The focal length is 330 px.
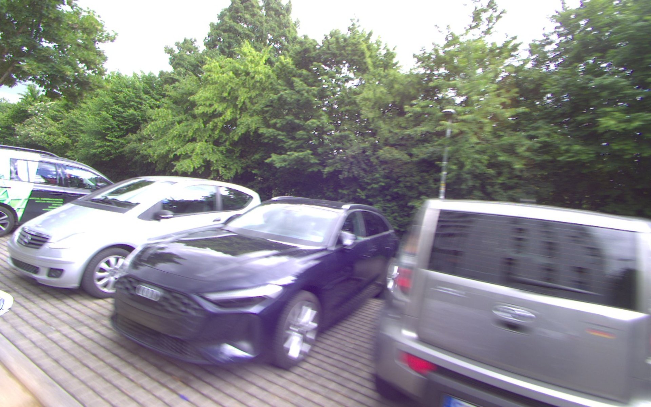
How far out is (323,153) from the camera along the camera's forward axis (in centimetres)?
1227

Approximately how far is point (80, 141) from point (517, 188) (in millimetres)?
25080

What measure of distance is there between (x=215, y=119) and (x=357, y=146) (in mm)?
6665

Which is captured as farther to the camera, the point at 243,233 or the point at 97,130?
the point at 97,130

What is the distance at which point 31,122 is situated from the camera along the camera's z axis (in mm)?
23435

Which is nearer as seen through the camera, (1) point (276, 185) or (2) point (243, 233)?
(2) point (243, 233)

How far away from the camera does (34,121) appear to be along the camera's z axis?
2306cm

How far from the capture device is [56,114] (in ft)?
75.9

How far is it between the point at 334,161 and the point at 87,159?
60.2 feet

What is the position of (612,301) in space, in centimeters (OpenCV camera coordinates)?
(167, 50, 195)

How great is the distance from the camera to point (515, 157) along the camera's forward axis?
8494 millimetres

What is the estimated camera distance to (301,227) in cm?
515

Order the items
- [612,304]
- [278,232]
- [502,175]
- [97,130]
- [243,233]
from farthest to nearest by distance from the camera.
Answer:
[97,130]
[502,175]
[278,232]
[243,233]
[612,304]

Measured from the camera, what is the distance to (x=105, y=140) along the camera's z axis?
63.0ft

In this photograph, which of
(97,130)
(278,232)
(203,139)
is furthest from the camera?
(97,130)

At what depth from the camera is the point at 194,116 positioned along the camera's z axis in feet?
54.7

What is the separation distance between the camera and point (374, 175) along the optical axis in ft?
34.9

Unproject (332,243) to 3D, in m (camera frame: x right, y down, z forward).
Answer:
(0.06, 0.33, 3.70)

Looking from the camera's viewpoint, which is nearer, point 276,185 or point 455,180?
point 455,180

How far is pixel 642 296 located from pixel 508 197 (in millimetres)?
7512

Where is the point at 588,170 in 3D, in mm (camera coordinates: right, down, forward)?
(6819, -1056, 8713)

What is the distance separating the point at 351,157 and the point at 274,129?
3645mm

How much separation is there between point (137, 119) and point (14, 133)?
14.3 metres
